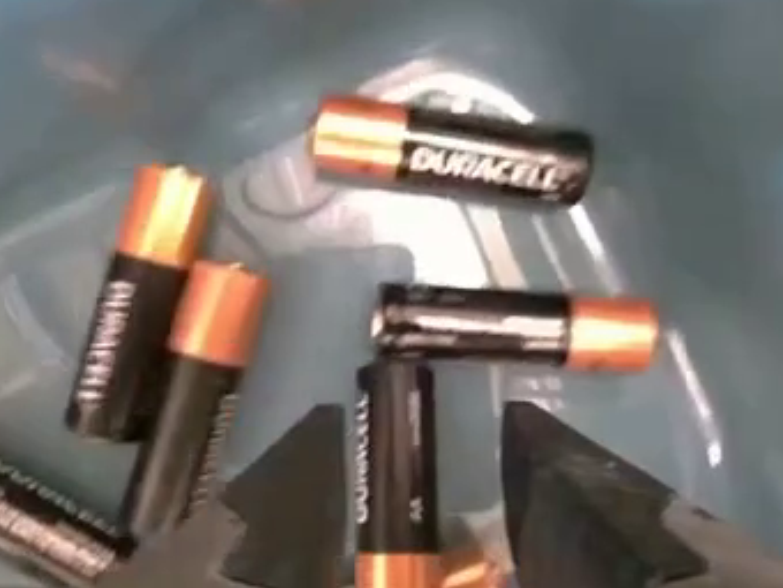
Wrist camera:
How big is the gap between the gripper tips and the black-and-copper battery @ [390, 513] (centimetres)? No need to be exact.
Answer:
2
